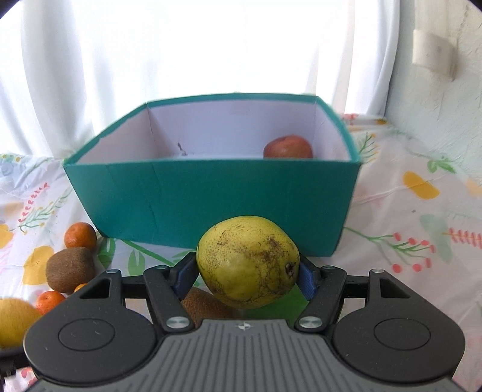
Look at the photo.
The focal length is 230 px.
The estimated width of the yellow-green fruit at x=248, y=260 is 4.9 centimetres.
The kiwi at x=69, y=268 and the red apple at x=292, y=146 are 30.1 centimetres apart.
